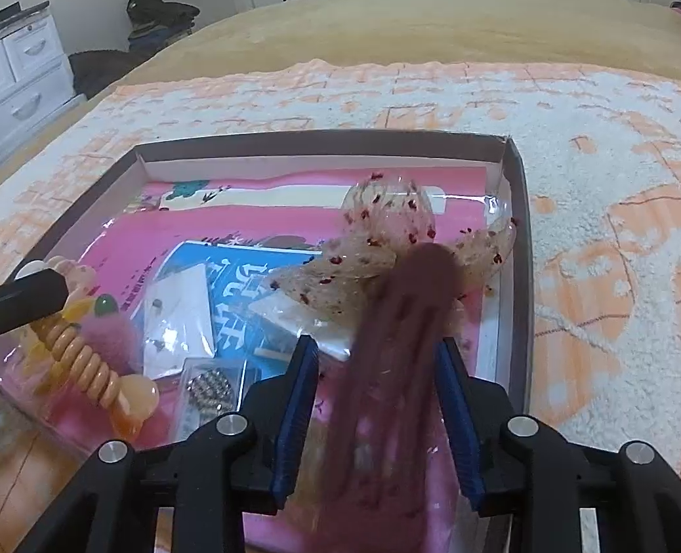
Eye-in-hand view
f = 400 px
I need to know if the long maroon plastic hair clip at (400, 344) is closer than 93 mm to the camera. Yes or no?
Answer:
No
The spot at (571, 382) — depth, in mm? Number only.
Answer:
139
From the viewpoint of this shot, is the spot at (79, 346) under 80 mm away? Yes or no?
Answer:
No
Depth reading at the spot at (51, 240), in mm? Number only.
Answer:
240
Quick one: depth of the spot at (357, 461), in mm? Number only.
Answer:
109
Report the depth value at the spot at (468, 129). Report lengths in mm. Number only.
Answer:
280
